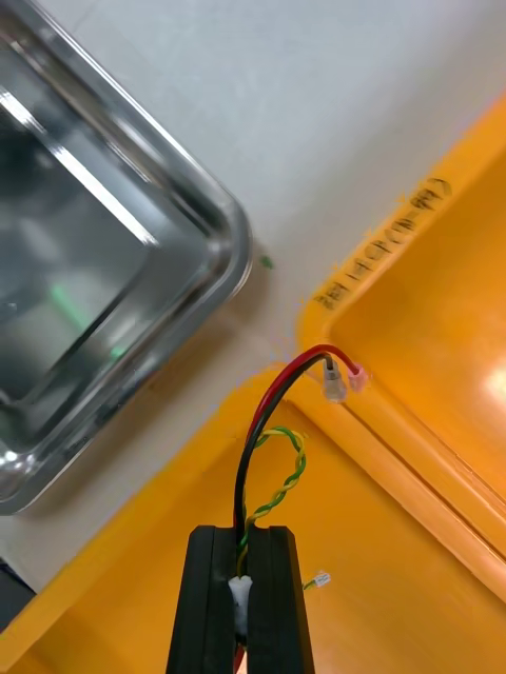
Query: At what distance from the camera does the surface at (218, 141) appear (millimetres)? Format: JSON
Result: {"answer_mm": 260}
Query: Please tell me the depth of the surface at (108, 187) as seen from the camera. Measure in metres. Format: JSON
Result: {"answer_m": 0.268}
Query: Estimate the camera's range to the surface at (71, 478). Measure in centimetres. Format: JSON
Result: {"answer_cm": 28.9}
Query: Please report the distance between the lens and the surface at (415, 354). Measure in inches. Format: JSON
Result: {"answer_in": 10.0}
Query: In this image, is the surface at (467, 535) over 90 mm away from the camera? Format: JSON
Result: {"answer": true}
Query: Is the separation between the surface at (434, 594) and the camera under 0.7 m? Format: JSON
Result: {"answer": true}
